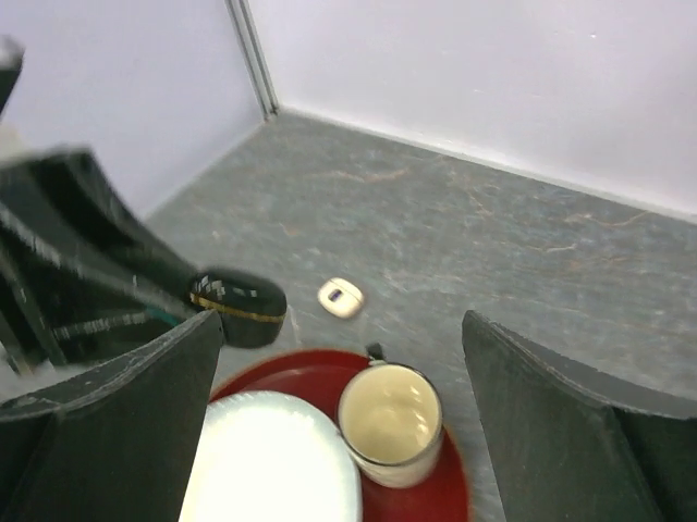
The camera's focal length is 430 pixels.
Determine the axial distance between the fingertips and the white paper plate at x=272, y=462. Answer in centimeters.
I'd say 3.6 centimetres.
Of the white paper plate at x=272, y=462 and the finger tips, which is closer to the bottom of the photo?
The white paper plate at x=272, y=462 is nearer the bottom of the photo than the finger tips.
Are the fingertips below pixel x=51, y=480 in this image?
No.
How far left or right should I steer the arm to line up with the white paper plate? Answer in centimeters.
6.8 centimetres to the left, approximately.
